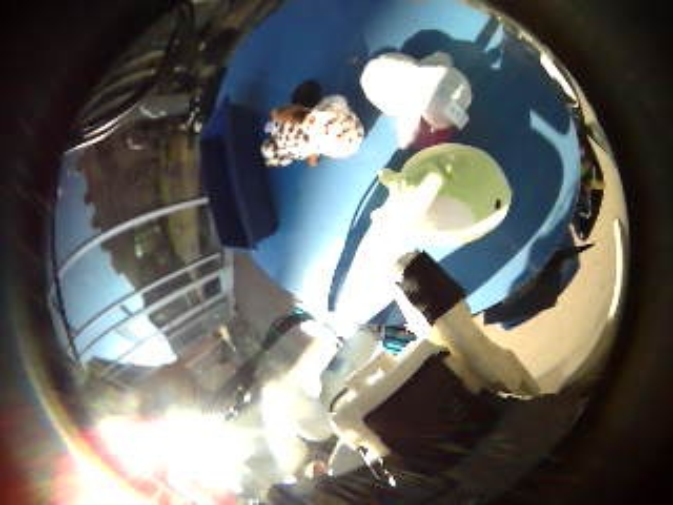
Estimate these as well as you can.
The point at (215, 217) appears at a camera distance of 43.8 centimetres.
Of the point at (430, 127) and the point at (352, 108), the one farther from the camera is the point at (352, 108).
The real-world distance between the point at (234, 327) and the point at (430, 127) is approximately 550.7 centimetres.
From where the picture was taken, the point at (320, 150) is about 22.2 centimetres away.
